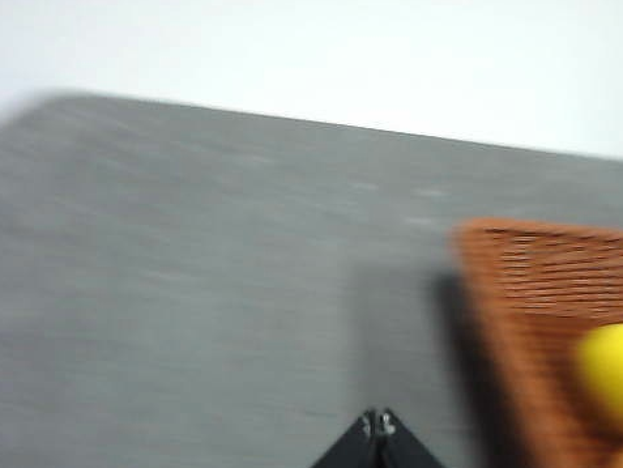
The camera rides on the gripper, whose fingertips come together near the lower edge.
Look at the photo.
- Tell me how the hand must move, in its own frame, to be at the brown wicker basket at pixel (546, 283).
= right: 112 mm, down: 52 mm, forward: 276 mm
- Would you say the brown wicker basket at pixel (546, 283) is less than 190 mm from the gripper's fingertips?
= no
